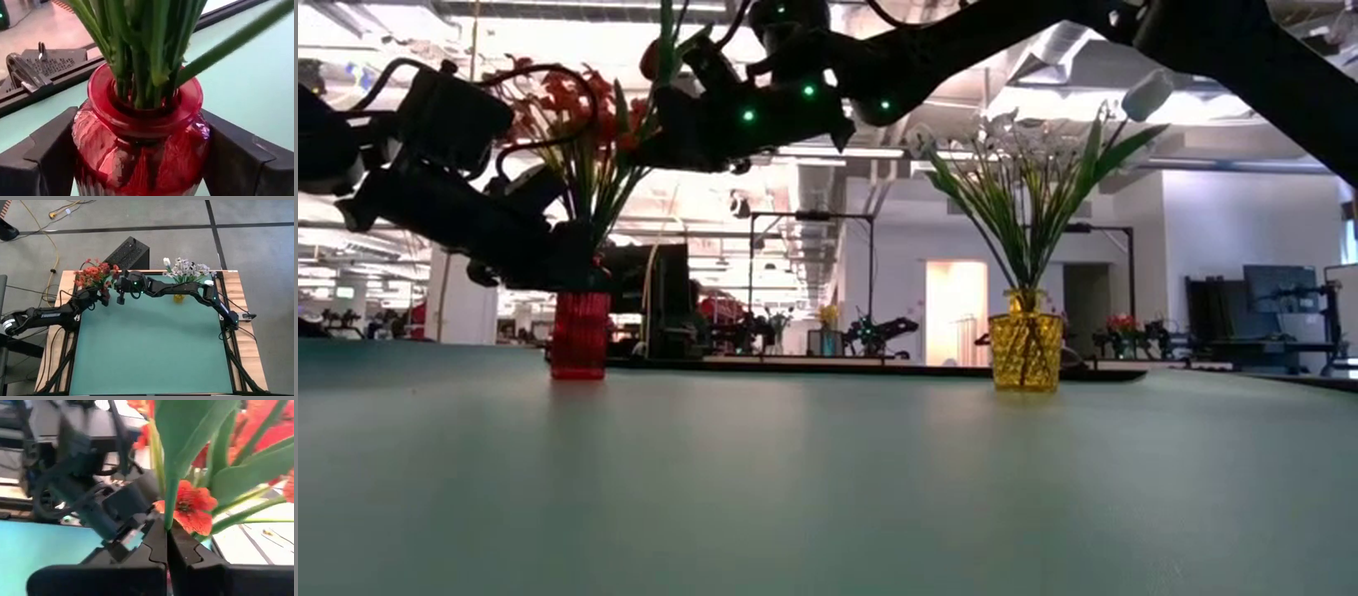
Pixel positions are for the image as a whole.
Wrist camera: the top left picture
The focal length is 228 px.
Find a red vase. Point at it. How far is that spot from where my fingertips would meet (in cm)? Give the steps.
Where the fingertips would meet: at (135, 119), depth: about 11.0 cm
Red vase: at (138, 135), depth: about 7.0 cm
Forward = object depth - fingertip depth = 7.0 - 11.0 = -4.0 cm
Right of the fingertips: about -0.3 cm
Down from the fingertips: about -0.2 cm
Straight-line distance = sqrt(forward^2 + right^2 + down^2) = sqrt((-4.0)^2 + (-0.3)^2 + (-0.2)^2) = 4.0 cm
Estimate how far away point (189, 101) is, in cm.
7.7
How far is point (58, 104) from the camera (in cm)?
25.3
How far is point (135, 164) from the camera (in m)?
0.072
